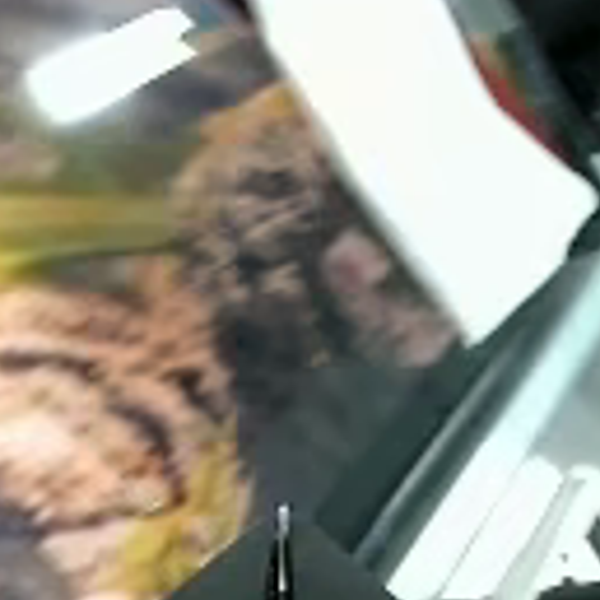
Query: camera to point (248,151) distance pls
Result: It's roughly 778 millimeters from the lens.
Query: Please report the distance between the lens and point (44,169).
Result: Point (44,169) sits about 636 millimeters away.
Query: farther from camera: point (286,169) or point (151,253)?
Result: Point (286,169) is further away.
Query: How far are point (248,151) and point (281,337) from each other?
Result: I'd say 134 millimeters.
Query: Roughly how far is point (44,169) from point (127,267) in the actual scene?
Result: About 73 millimeters, straight-line.
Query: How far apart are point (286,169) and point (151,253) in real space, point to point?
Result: Best guess: 161 millimeters.
